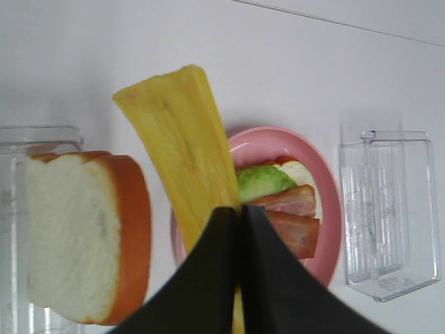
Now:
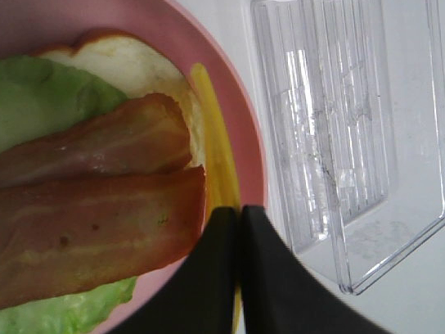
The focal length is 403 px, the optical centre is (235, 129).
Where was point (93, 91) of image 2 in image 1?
[286, 180]
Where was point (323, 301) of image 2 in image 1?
on the gripper
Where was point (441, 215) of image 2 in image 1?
[434, 278]
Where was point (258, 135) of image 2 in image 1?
[341, 210]
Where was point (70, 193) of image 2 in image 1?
[277, 217]
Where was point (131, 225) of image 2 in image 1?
[293, 235]
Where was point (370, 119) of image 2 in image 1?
[395, 216]
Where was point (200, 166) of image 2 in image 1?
[318, 218]
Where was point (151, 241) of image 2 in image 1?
[298, 245]
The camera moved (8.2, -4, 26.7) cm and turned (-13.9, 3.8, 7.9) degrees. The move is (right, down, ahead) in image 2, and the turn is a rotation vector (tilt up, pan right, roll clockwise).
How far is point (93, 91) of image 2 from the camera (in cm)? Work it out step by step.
Match in image 1: (286, 180)
Lens distortion: small
Corrected for the turn = (286, 180) rotated by (13.9, -3.8, -7.9) degrees = (259, 76)
Disparity in x = 259 − 93 = 166 px
Pixels from centre = 259 − 235 = 24 px
Depth = (focal length × move right − pixels from centre × move ahead) / disparity = (403 × 8.2 − 24 × 26.7) / 166 = (3304.6 − 640.8) / 166 = 2663.8 / 166 = 16.0 cm
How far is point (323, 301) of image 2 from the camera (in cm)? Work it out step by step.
Match in image 1: it moves with the camera, so can't triangulate
Depth by eye ≈ 7.2 cm
